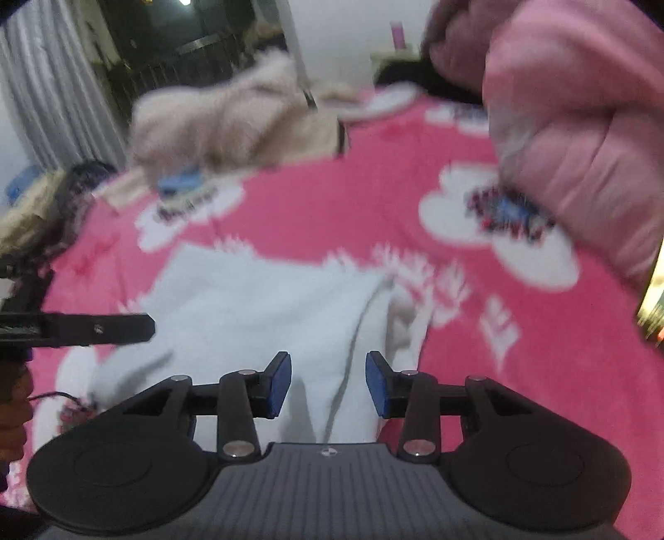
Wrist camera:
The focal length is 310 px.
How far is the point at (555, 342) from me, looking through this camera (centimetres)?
18.9 cm
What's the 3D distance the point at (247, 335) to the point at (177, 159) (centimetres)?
47.8 cm
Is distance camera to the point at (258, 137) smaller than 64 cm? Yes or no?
yes
